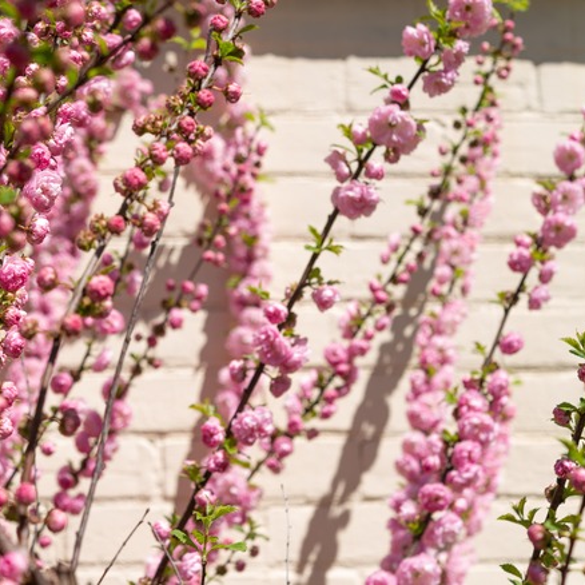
Operator: Tell me the distance from the camera to the twig seen at (118, 374).
Robot: About 1.14 metres.
Operator: Tell me the distance from the camera to the spot at pixel (576, 158).
Robot: About 1.66 metres.
Operator: Tell me the distance from the camera to the spot at pixel (174, 405).
Robot: About 1.68 metres.
